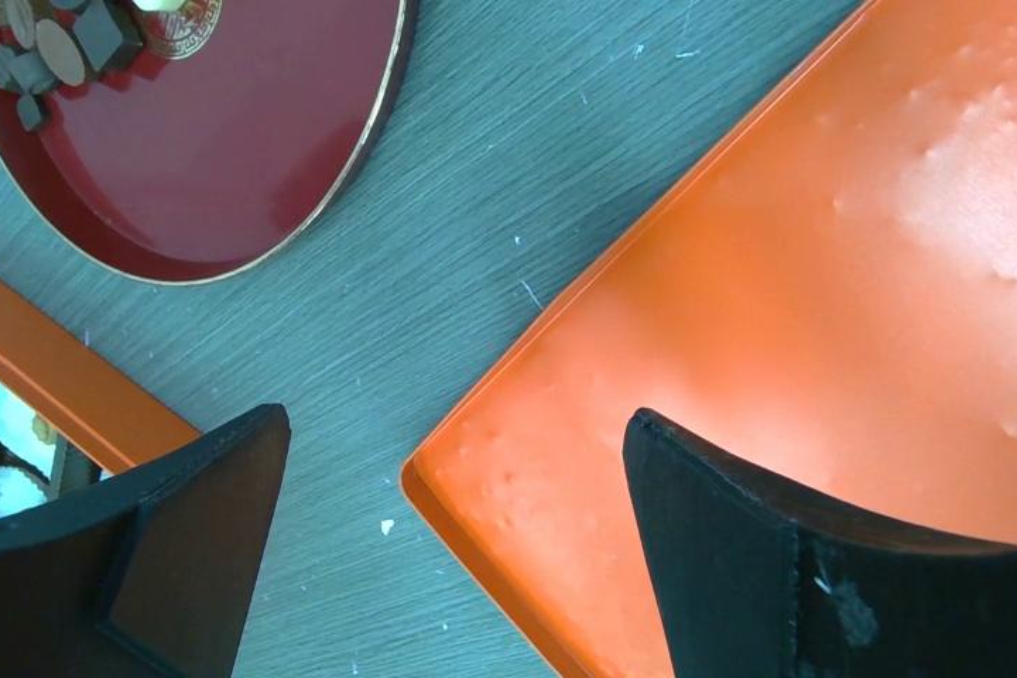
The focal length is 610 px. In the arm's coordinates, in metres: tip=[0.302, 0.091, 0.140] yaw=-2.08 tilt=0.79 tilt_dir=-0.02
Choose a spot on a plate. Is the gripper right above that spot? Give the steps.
Plate: pixel (194, 156)
Where the gripper would land: (583, 335)
Gap right in the image ~ -0.212 m
Gap up in the image ~ 0.084 m
Image right, in the arm's axes = (cos(yaw), sin(yaw)) = (cos(-2.08), sin(-2.08)) = (-0.487, -0.873)
Image up, in the arm's axes = (-sin(yaw), cos(yaw)) = (0.873, -0.487)
Move = gap right * image right + gap up * image up = -0.212 * (-0.487, -0.873) + 0.084 * (0.873, -0.487) = (0.177, 0.144) m
Goal = tip + move = (0.302, 0.091) + (0.177, 0.144) = (0.479, 0.235) m
Distance to move = sqrt(0.177**2 + 0.144**2) = 0.228 m
Lined up (within 0.02 m)? 0.228 >= 0.02, so no
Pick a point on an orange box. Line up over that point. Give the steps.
Orange box: pixel (821, 310)
Where the gripper would land: (583, 335)
Gap right in the image ~ 0.089 m
Gap up in the image ~ 0.017 m
Image right, in the arm's axes = (cos(yaw), sin(yaw)) = (cos(-2.08), sin(-2.08)) = (-0.487, -0.873)
Image up, in the arm's axes = (-sin(yaw), cos(yaw)) = (0.873, -0.487)
Move = gap right * image right + gap up * image up = 0.089 * (-0.487, -0.873) + 0.017 * (0.873, -0.487) = (-0.029, -0.086) m
Goal = tip + move = (0.302, 0.091) + (-0.029, -0.086) = (0.273, 0.005) m
Distance to move = sqrt((-0.029)**2 + (-0.086)**2) = 0.091 m
Lined up before moving (within 0.02 m)? 0.091 >= 0.02, so no
